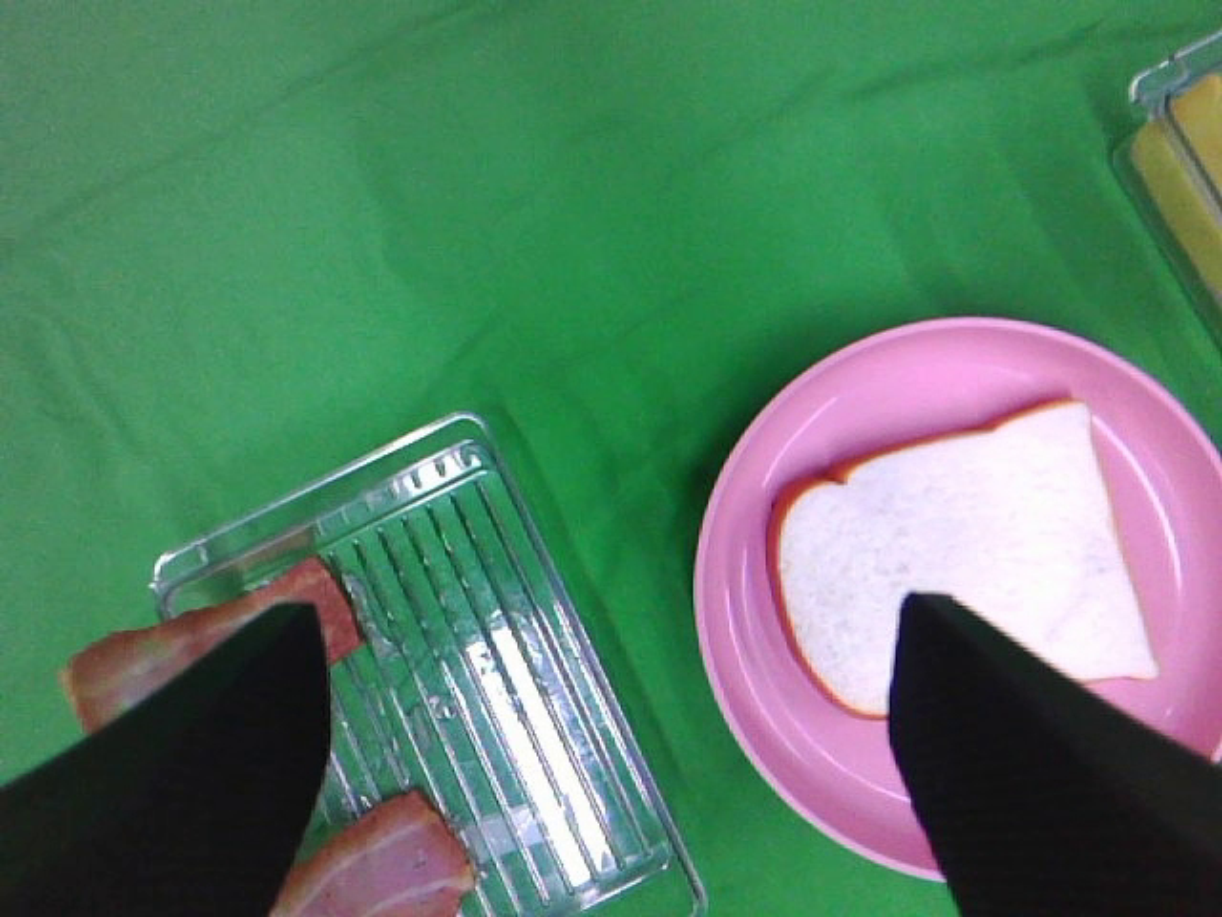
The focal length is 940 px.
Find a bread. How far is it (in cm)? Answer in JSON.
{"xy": [990, 516], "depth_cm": 35.9}
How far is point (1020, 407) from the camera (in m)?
0.375
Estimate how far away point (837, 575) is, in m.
0.363
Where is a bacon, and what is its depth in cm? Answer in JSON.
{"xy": [125, 667], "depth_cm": 31.0}
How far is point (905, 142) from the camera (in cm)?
40.1
